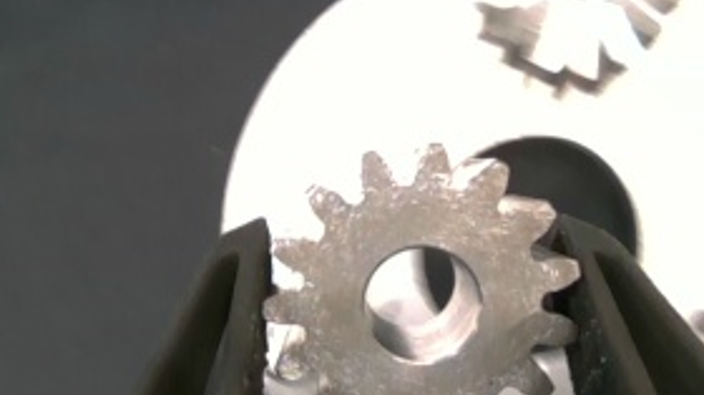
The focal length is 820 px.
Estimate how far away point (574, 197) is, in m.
0.187
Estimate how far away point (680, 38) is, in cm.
17.6
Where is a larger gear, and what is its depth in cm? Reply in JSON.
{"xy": [426, 371], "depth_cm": 10.8}
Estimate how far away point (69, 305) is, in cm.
20.8
